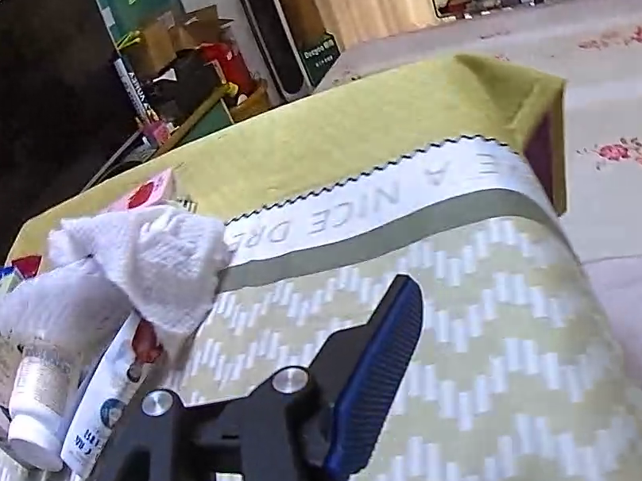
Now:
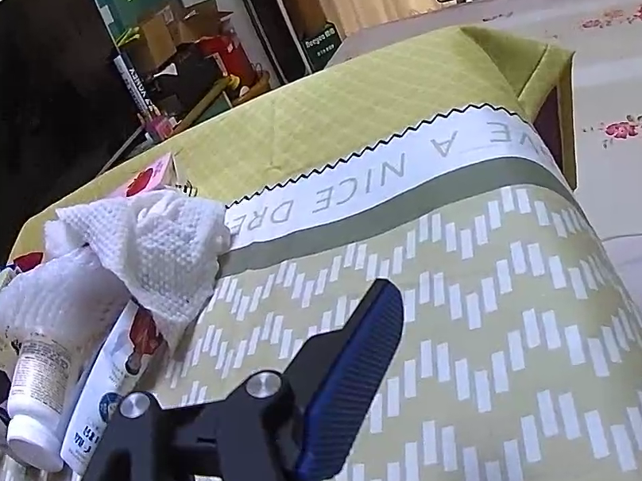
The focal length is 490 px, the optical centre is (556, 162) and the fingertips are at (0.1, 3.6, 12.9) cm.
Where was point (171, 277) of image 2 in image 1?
[173, 291]
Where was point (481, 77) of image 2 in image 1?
[474, 107]
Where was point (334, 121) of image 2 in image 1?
[332, 144]
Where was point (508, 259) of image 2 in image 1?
[493, 287]
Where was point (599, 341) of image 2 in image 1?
[575, 368]
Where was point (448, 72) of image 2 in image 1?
[442, 101]
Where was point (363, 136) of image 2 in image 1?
[359, 161]
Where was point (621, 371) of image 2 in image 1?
[595, 397]
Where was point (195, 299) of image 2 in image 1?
[195, 313]
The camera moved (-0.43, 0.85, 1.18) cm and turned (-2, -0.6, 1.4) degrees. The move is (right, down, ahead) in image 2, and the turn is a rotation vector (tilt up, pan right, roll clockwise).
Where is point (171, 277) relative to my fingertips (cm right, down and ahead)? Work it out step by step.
In image 1: (173, 291)
Lens distortion: too large to triangulate
Estimated depth ~ 19.3 cm
Right of the camera ~ -20.2 cm
Down from the camera ~ 6.1 cm
From the fingertips = (right, down, depth) - fingertips = (-20.2, 6.1, 19.3) - (0.1, 3.6, 12.9) = (-20.3, 2.5, 6.4) cm
Between the fingers? no
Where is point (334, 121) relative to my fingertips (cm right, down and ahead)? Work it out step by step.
In image 1: (332, 144)
Lens distortion: too large to triangulate
Estimated depth ~ 31.3 cm
Right of the camera ~ -15.3 cm
Down from the camera ~ -2.9 cm
From the fingertips = (right, down, depth) - fingertips = (-15.3, -2.9, 31.3) - (0.1, 3.6, 12.9) = (-15.4, -6.5, 18.4) cm
Between the fingers? no
